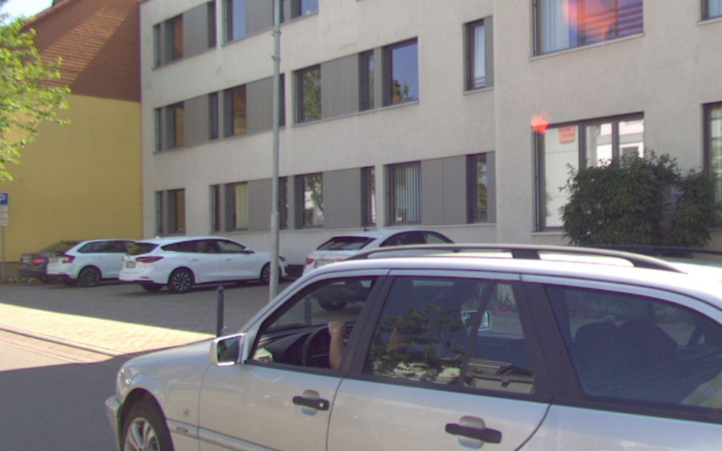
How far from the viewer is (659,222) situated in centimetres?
1008

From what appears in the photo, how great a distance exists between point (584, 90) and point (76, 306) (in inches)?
491

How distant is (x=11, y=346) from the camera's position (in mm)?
11515

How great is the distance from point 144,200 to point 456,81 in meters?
17.3

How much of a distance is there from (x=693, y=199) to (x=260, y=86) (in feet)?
58.3

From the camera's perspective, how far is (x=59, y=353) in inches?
421

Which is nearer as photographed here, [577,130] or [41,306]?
[577,130]

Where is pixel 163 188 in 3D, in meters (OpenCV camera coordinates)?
(-7.59, -1.41, 29.88)

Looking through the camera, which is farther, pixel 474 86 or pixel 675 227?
pixel 474 86

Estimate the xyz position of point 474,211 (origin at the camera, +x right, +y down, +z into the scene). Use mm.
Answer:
(2903, -339, 17810)

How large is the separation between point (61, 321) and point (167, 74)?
16915 mm

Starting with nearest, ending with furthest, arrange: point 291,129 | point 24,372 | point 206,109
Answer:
point 24,372 → point 291,129 → point 206,109

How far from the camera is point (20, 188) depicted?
93.9 ft

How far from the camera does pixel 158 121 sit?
1211 inches

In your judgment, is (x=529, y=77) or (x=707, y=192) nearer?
(x=707, y=192)

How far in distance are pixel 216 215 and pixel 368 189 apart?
8.41 metres

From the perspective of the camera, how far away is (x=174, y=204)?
3010 cm

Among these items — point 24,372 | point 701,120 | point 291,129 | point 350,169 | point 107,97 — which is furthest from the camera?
point 107,97

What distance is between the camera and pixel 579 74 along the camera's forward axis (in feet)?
40.6

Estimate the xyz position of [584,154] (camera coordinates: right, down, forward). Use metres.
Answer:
(4.10, -1.27, 12.58)

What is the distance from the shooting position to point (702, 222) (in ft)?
30.6

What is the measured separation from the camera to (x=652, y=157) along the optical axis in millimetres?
11169

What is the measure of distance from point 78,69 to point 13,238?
670cm
